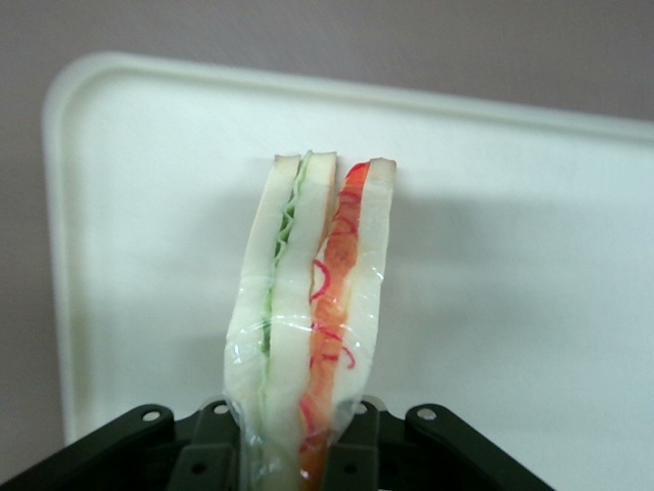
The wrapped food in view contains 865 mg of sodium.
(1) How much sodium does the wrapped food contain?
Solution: It contains 865 mg of sodium.
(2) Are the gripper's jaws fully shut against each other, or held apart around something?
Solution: The jaws are held apart around a wrapped item.
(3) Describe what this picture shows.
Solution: A black gripper holds a plastic-wrapped sandwich with green and orange-red fillings over a white tray on a greyish surface.
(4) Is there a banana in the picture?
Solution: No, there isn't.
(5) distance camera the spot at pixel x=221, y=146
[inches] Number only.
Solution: 7.1
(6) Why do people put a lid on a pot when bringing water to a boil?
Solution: A lid traps heat, so the water boils sooner.
